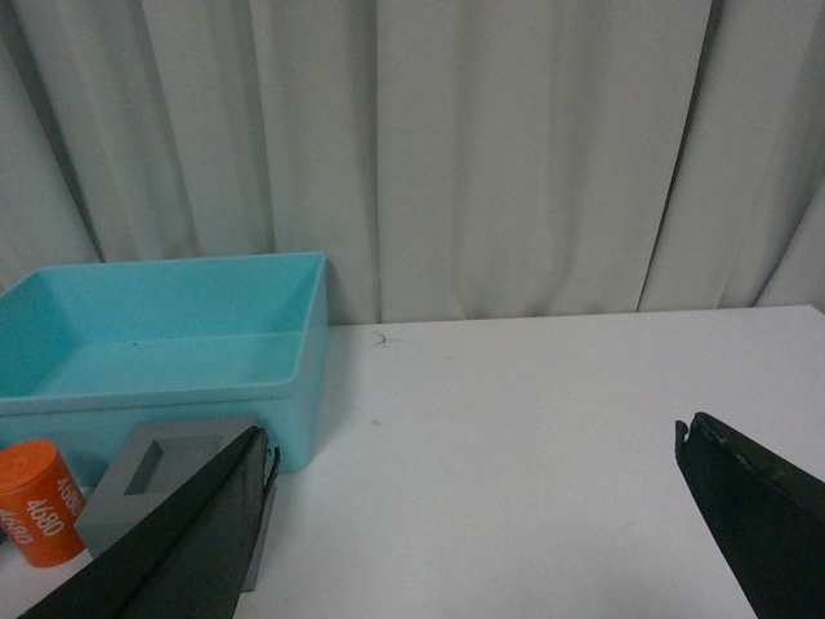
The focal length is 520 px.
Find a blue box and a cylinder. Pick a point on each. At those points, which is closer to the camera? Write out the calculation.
Blue box: pixel (119, 344), depth: about 60.1 cm
Cylinder: pixel (41, 499), depth: about 33.7 cm
Comparison: 33.7 < 60.1
Answer: cylinder
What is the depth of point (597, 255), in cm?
59.3
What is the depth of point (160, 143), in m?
0.511
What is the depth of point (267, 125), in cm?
48.7
